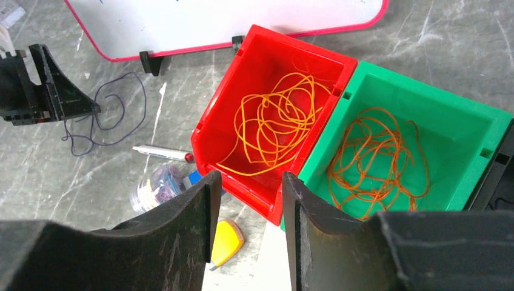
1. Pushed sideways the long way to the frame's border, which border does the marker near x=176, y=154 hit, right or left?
right
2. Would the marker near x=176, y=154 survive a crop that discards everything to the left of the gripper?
no
